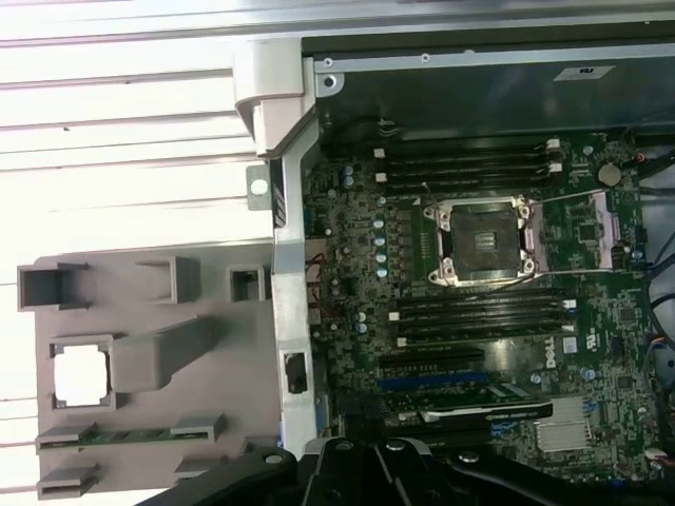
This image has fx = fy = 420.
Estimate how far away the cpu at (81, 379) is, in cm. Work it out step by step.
True span ≈ 5.0 cm
Edges: (81, 346), (81, 406)
Span in pixels = 406 − 346 = 60 px
Distance from the camera = focal length × true span / span in pixels = 420 × 5.0 / 60 = 35.0 cm
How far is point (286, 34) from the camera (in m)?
0.381
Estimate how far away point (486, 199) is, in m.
0.361
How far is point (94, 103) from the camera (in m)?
0.376
